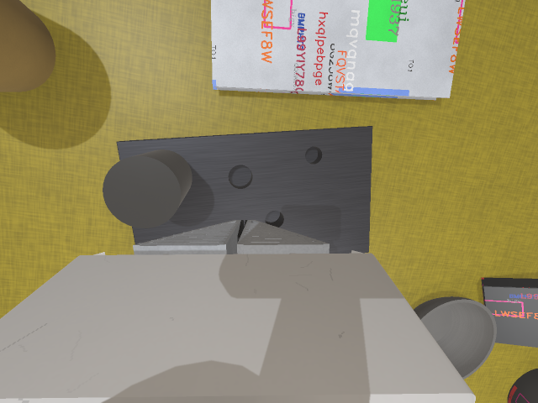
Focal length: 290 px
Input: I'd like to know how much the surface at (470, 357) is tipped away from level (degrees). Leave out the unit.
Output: 65
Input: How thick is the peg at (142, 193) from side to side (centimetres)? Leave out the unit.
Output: 4.0
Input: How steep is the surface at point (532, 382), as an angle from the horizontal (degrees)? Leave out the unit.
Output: 73
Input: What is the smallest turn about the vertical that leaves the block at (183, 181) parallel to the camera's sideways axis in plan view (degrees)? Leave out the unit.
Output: 3
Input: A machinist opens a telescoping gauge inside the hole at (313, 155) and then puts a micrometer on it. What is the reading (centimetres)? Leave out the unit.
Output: 1.4
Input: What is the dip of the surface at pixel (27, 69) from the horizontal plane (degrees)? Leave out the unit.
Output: 83
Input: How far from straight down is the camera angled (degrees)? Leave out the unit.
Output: 16
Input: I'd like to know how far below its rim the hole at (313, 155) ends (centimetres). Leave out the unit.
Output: 1.1
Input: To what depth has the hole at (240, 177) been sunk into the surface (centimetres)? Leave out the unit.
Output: 1.1
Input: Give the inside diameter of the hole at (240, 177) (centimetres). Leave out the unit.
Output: 1.9
